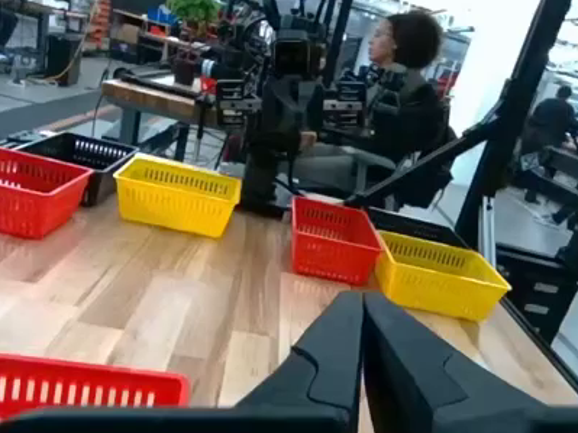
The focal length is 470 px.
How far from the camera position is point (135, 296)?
47.3cm

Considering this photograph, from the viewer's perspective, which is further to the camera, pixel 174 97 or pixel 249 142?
pixel 174 97

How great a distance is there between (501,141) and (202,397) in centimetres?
62.1

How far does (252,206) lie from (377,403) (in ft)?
2.261

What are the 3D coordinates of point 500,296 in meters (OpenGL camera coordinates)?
(0.272, -0.102, -0.579)

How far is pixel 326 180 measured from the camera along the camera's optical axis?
0.779m

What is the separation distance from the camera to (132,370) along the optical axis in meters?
0.287

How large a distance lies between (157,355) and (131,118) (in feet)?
5.405

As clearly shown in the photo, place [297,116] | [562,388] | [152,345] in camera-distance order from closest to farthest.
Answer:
1. [152,345]
2. [562,388]
3. [297,116]

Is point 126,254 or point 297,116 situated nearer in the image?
point 126,254

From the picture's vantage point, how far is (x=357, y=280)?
61.0 cm

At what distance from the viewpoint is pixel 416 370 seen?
6.6 centimetres

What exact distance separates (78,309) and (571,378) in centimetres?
52.9

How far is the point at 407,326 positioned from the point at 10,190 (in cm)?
50.5

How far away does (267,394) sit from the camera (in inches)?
2.40

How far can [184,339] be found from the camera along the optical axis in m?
0.425

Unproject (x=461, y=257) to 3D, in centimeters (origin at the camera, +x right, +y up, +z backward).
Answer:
(26.4, -6.2, -69.7)

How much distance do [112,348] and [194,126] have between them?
62.00 inches

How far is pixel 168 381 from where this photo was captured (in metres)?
0.287

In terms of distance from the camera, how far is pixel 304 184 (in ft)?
2.615

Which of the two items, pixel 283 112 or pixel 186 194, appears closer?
pixel 186 194

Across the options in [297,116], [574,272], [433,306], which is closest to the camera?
[433,306]

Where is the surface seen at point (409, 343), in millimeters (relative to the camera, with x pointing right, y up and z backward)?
(20, -21, -74)
